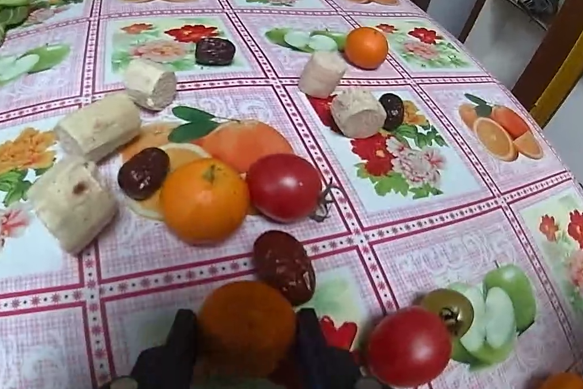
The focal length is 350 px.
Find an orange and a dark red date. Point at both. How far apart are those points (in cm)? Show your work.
Orange: at (247, 327), depth ~ 10.5 cm
Dark red date: at (284, 267), depth ~ 12.9 cm
Gap in the image plane ~ 2.1 cm
Depth gap = 12.9 - 10.5 = 2.4 cm
Total distance = sqrt(gap in the image plane**2 + depth gap**2) = sqrt(2.1**2 + 2.4**2) = 3.2 cm
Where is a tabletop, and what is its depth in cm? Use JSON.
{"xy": [450, 235], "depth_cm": 17.1}
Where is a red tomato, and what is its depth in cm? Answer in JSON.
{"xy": [410, 346], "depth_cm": 11.0}
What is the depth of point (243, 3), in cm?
29.5
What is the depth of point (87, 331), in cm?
12.1
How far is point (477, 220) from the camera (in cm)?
18.0
